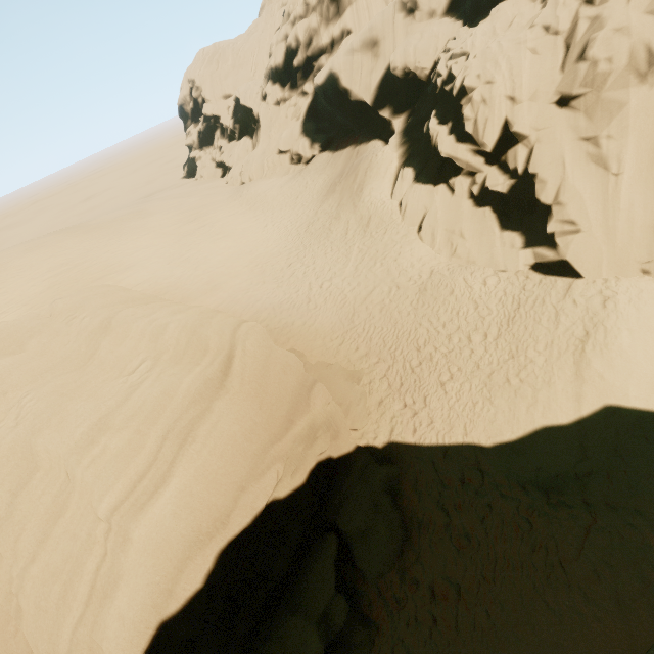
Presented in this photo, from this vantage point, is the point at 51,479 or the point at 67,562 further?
the point at 51,479

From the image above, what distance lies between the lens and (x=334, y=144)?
1281 inches

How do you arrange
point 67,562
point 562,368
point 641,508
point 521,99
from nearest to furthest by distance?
point 67,562 < point 641,508 < point 562,368 < point 521,99

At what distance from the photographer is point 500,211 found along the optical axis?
1454cm

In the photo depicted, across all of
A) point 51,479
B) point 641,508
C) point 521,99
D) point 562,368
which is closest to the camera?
point 51,479

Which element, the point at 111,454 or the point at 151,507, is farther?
the point at 111,454

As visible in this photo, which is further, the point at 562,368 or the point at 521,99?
the point at 521,99

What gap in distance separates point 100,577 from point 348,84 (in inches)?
1318

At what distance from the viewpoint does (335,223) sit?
68.6 ft

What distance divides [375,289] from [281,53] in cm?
3553

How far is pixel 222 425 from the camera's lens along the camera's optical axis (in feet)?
25.0

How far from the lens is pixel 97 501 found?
6191mm

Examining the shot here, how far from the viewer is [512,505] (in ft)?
27.2

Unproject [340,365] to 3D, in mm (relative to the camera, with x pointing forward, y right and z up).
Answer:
(13070, 551, -1532)

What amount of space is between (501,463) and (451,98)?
713 inches

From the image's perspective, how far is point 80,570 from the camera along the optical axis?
5867 mm

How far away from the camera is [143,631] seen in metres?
5.41

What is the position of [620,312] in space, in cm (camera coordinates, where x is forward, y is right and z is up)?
(1002, 901, 45)

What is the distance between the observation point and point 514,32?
1560 centimetres

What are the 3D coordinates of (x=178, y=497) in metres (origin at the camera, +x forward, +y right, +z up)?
(6.45, -2.93, -3.36)

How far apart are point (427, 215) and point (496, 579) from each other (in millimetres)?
14905

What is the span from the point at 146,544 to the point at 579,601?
8.58 meters

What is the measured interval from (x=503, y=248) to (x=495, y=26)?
42.6ft
